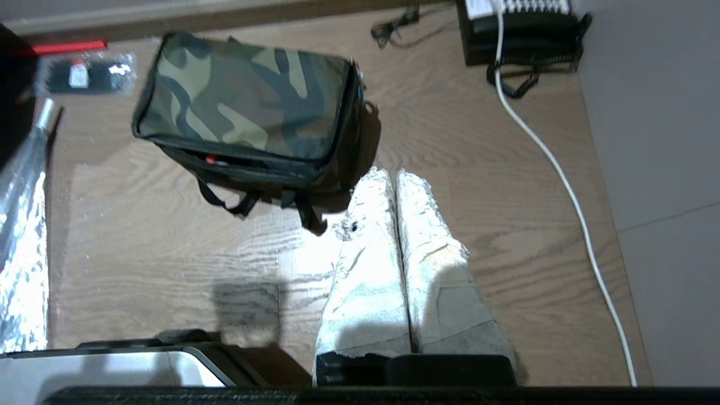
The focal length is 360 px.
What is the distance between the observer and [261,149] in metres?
0.534

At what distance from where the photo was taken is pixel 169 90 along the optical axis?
0.565 meters

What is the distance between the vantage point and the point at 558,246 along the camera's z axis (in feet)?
2.070

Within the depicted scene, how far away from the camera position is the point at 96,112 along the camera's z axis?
0.776m

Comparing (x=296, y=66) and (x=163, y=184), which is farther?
(x=163, y=184)

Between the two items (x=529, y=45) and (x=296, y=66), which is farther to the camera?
(x=529, y=45)

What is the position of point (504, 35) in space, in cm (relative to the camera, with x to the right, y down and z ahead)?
(26.3, -31.3, 66.5)

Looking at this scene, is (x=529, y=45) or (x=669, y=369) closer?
(x=669, y=369)

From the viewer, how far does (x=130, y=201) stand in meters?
0.720

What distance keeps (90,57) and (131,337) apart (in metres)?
0.618

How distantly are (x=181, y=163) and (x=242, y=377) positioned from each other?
0.359 meters

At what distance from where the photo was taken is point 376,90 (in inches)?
28.93

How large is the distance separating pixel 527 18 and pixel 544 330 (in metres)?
0.552

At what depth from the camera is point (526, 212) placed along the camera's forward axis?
649mm

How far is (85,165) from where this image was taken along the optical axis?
0.749m

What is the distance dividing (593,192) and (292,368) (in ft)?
2.013

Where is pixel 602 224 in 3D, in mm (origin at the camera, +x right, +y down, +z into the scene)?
(422, 33, 634)

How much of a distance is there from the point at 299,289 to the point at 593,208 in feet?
1.781

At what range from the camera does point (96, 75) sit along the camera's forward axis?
0.791m

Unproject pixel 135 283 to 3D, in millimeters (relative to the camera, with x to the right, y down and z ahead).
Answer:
(-426, 148, 679)

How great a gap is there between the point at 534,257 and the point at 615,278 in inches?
5.40
